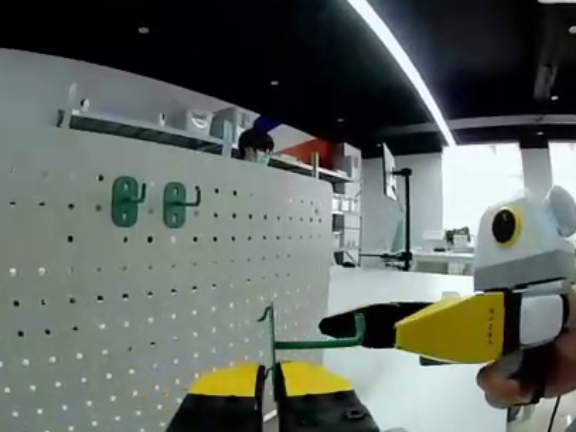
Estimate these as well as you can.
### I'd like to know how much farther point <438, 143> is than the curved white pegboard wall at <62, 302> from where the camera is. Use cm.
Point <438, 143> is farther from the camera than the curved white pegboard wall at <62, 302> by 490.0 cm.

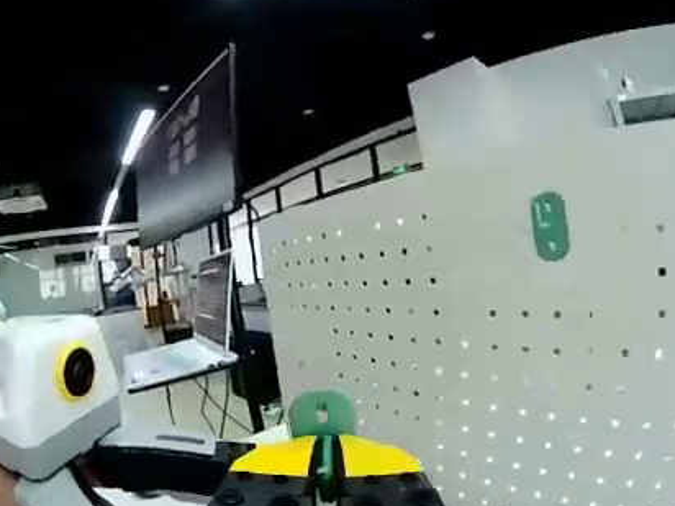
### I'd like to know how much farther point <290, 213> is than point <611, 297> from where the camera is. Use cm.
Point <290, 213> is farther from the camera than point <611, 297> by 24.5 cm.

